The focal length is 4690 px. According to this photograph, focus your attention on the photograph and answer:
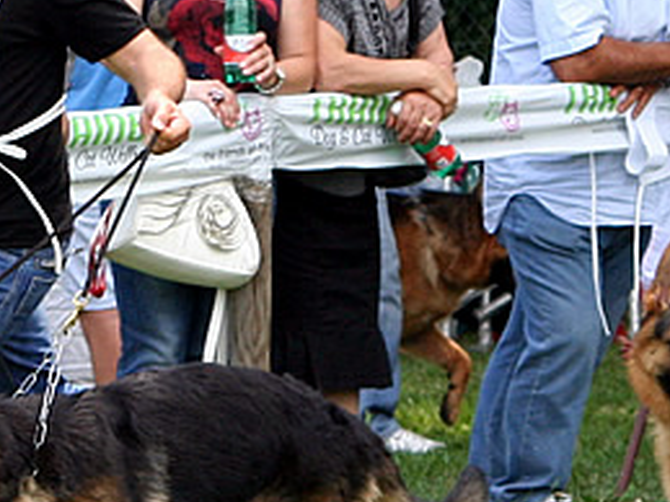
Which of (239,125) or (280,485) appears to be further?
(239,125)

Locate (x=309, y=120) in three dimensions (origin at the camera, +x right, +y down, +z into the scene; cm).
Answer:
(-8, -41, 1471)

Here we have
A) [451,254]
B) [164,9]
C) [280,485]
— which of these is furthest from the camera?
[451,254]

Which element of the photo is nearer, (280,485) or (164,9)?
(280,485)

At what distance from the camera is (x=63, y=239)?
11219 millimetres

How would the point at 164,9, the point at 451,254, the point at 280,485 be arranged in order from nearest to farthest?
the point at 280,485
the point at 164,9
the point at 451,254

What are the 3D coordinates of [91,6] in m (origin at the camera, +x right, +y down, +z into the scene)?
(-0.56, -0.56, 10.80)

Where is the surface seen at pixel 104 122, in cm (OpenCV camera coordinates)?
(-69, -38, 1408)

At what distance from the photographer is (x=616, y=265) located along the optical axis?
53.1ft

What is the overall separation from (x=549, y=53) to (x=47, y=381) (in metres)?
4.12

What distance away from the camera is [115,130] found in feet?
46.3

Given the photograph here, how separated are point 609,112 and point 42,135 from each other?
4807 millimetres

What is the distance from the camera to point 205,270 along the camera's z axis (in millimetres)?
14298

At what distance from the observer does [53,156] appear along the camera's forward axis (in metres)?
11.2

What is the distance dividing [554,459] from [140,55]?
544cm

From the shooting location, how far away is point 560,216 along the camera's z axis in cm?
1579

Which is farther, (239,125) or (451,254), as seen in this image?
(451,254)

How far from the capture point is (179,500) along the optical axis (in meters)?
10.9

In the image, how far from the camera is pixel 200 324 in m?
14.8

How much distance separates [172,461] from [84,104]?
4.35 meters

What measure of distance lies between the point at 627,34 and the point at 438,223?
4.61 meters

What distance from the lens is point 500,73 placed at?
1626cm

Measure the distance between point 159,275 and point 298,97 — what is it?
73 centimetres
